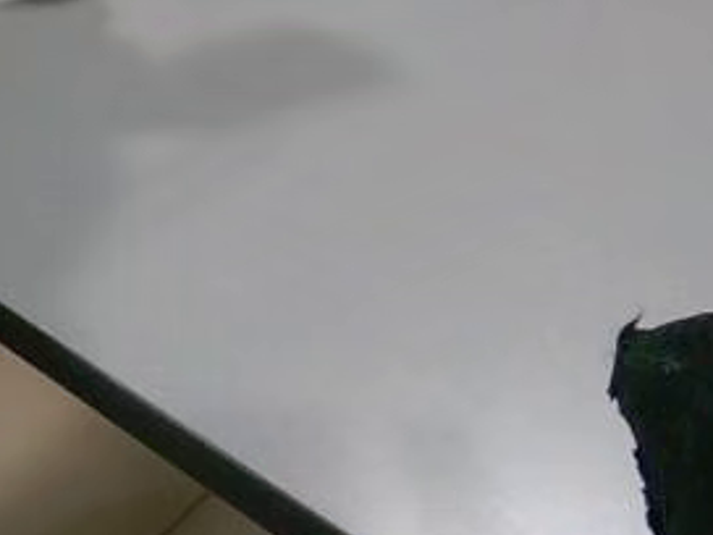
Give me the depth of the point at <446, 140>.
about 30.4 centimetres
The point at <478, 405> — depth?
about 22.9 centimetres
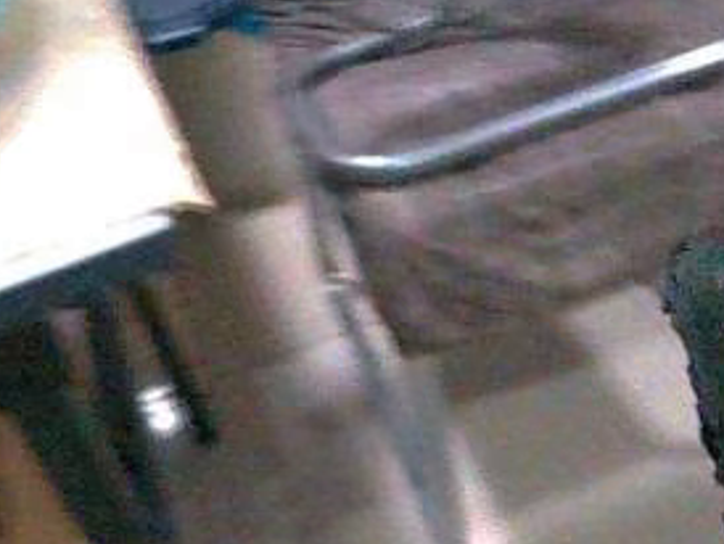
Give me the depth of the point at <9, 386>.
about 35.8 centimetres
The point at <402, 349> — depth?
about 86.2 centimetres
